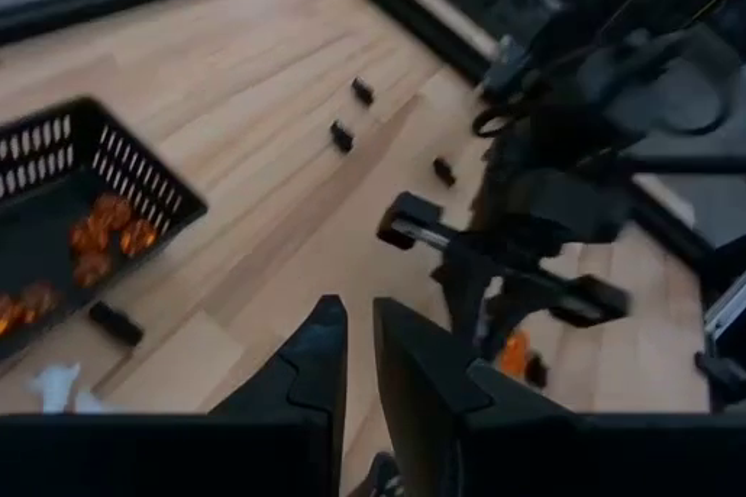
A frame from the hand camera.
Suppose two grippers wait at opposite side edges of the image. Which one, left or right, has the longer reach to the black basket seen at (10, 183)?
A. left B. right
B.
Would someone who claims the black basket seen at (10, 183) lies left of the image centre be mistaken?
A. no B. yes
A.
